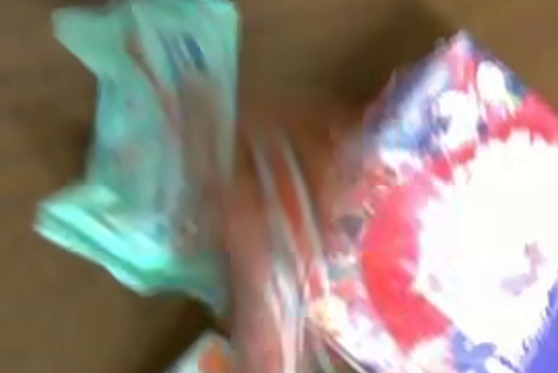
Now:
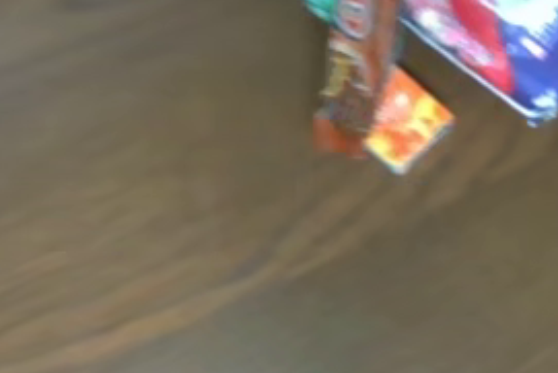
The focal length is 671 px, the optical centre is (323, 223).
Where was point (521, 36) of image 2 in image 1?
[486, 356]
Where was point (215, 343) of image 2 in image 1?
out of view
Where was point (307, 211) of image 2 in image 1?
out of view
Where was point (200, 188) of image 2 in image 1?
out of view
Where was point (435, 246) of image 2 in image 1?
out of view
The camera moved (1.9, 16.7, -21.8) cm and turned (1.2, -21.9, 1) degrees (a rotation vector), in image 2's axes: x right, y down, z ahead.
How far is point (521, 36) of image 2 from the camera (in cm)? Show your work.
Match in image 1: (486, 356)
Lens distortion: small
Corrected for the turn = (486, 356) rotated by (-1.2, 21.9, -1) degrees = (808, 392)
Shift in y = 392 - 36 = 356 px
Pixels from centre = 392 - 223 = 169 px
Depth = (focal length * move down - pixels from centre * move ahead) / shift = (671 * 16.7 - 169 * (-21.8)) / 356 = (11205.7 - (-3684.2)) / 356 = 14889.9 / 356 = 41.8 cm
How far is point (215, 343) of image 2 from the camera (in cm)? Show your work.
Match in image 1: out of view, so can't triangulate
Estimated depth: about 45.1 cm
